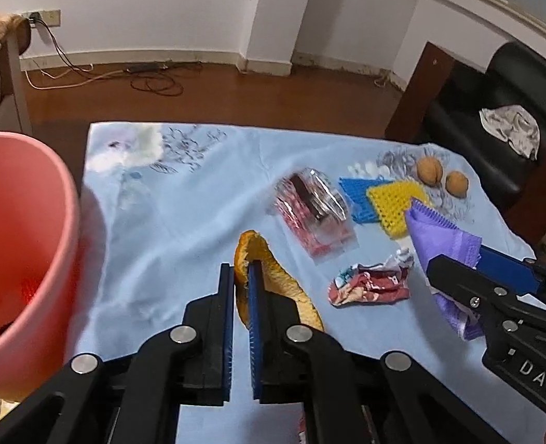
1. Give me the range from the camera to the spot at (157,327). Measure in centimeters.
approximately 19.0 centimeters
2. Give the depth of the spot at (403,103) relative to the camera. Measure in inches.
approximately 52.8 inches
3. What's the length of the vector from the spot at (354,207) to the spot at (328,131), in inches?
approximately 49.2 inches
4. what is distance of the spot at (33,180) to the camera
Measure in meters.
approximately 0.222 meters
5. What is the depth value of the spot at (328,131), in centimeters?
approximately 147.5 centimeters
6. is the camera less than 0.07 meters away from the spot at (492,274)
nope
